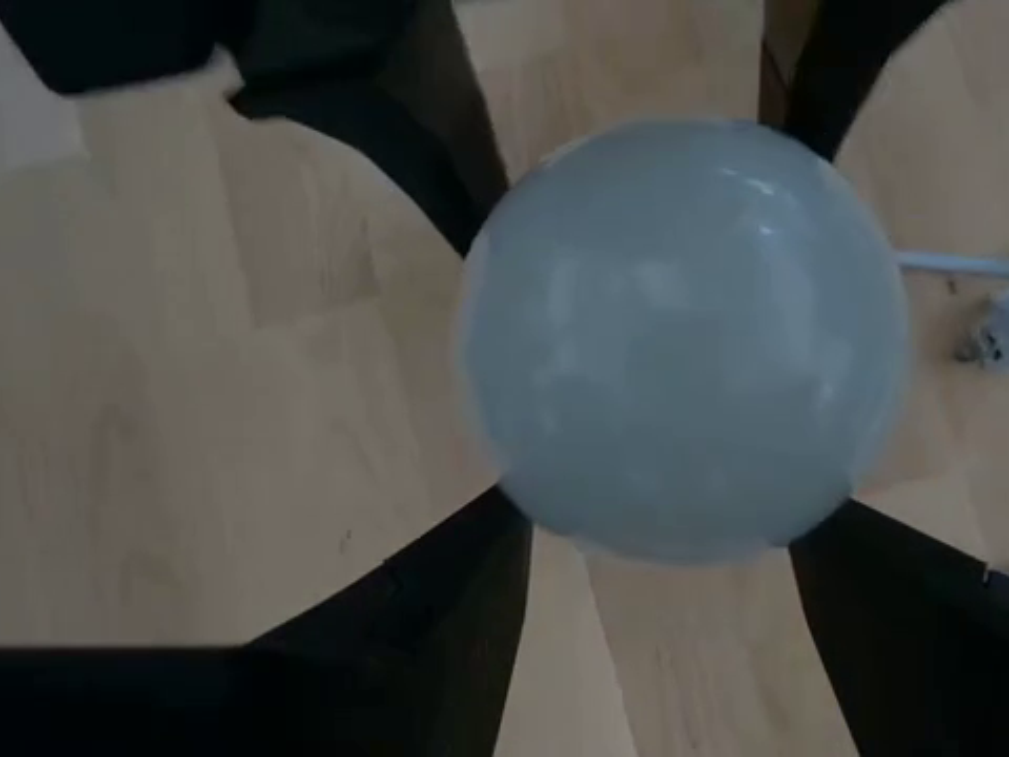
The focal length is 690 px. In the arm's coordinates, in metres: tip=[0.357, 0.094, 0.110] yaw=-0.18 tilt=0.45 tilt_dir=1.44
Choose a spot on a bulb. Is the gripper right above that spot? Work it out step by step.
Bulb: pixel (686, 337)
Spot straight below the gripper: (660, 498)
Offset right in the image: about 0.000 m
Offset up in the image: about 0.020 m
Image right, in the arm's axes = (cos(yaw), sin(yaw)) = (cos(-0.18), sin(-0.18)) = (0.984, -0.179)
Image up, in the arm's axes = (-sin(yaw), cos(yaw)) = (0.179, 0.984)
Move = offset right * image right + offset up * image up = 0.000 * (0.984, -0.179) + 0.020 * (0.179, 0.984) = (0.004, 0.020) m
Goal = tip + move = (0.357, 0.094) + (0.004, 0.020) = (0.361, 0.114) m
Distance to move = sqrt(0.004^2 + 0.020^2) = 0.02040 m
Lined up (within 0.02 m)? 0.02040 >= 0.02, so no
